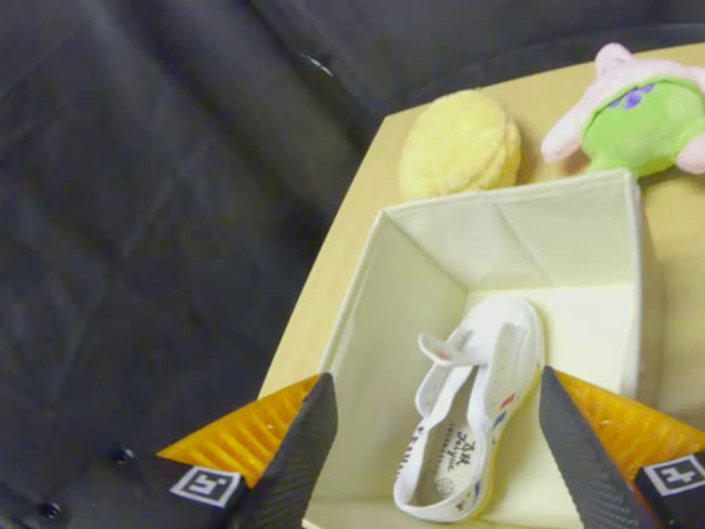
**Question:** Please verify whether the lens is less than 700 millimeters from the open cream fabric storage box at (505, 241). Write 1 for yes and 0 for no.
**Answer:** 1

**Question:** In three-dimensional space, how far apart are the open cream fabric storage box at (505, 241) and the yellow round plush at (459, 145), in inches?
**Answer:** 7.8 inches or so.

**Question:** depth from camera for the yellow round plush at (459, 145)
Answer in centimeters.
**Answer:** It's roughly 43.4 centimeters from the lens.

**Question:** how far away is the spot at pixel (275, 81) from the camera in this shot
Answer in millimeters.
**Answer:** 769 millimeters, roughly.

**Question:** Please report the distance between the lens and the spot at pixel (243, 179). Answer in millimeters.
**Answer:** Maybe 773 millimeters.

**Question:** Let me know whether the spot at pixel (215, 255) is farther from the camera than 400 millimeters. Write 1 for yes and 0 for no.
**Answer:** 1

